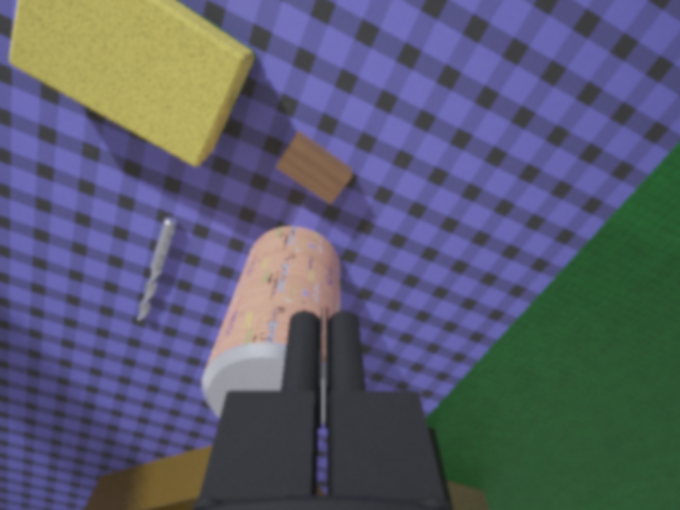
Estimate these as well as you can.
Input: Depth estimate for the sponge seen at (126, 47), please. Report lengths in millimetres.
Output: 187mm.
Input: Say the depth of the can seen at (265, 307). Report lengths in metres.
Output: 0.192m.
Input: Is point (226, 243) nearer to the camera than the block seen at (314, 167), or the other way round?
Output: The block seen at (314, 167).
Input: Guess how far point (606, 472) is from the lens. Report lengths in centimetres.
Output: 193.3cm.
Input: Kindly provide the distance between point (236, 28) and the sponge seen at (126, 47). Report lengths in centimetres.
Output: 5.7cm.
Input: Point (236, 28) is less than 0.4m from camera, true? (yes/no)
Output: Yes.
